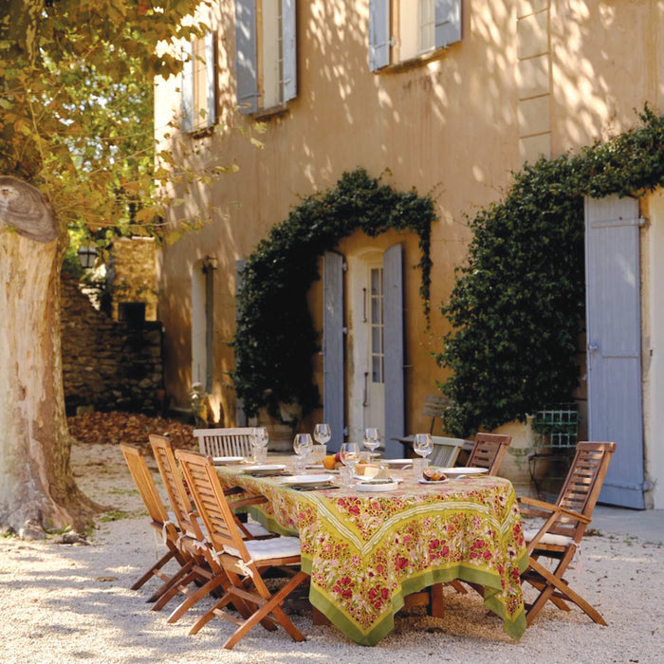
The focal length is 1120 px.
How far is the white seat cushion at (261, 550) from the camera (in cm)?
497.3
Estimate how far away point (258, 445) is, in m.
6.055
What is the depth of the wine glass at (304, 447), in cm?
558.6
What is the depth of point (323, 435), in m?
5.883
